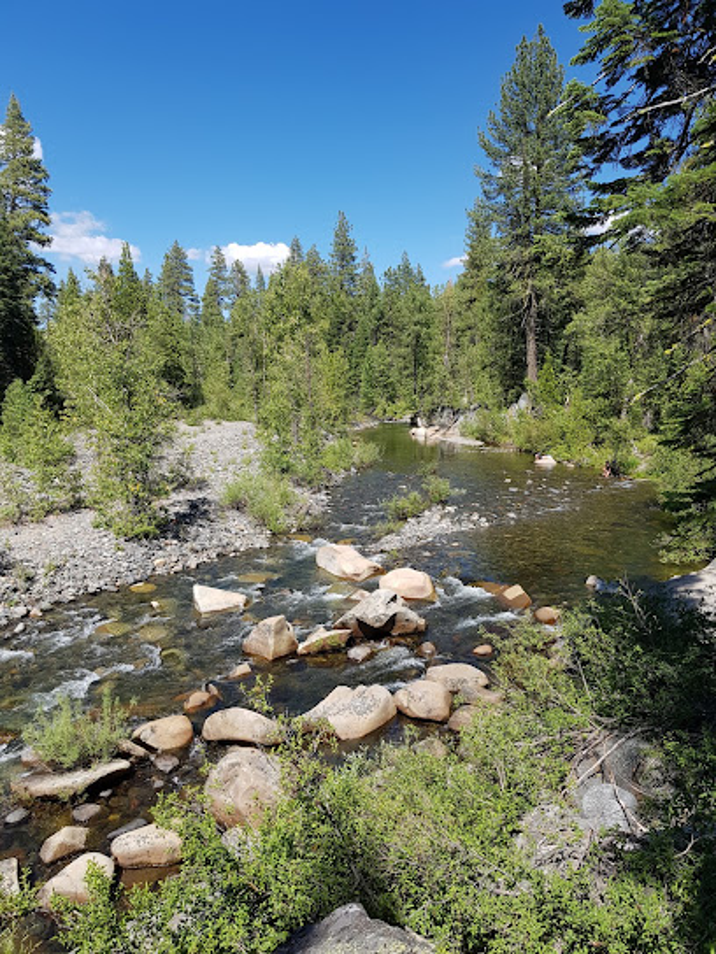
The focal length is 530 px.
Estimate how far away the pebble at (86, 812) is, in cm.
650.8
